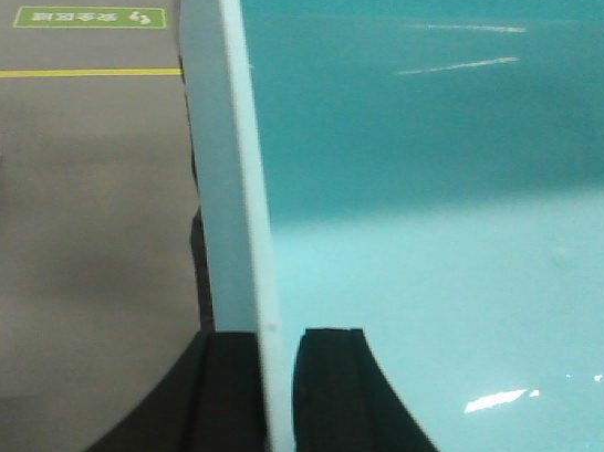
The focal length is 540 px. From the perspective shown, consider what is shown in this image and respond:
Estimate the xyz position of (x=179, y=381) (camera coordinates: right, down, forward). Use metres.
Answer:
(-0.020, 0.026, 0.091)

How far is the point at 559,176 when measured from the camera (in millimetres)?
265

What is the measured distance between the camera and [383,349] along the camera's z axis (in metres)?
0.237

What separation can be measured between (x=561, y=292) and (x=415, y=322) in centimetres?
6.6

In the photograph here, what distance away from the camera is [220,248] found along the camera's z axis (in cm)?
17.6

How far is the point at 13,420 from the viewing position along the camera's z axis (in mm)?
1222

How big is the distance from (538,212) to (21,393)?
1323 mm

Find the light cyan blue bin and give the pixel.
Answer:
[426,210]

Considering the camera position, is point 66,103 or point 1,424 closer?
point 1,424

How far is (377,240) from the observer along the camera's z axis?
0.246 meters

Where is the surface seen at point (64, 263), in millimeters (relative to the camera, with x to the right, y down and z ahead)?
(-686, 109, 1554)

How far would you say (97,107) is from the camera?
220.5 centimetres

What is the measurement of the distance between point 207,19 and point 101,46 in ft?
8.690

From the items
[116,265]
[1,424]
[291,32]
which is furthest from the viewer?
[116,265]

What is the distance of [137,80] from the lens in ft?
7.751

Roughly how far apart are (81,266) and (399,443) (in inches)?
63.72

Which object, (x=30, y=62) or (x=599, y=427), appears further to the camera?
(x=30, y=62)

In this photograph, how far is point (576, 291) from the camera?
251mm
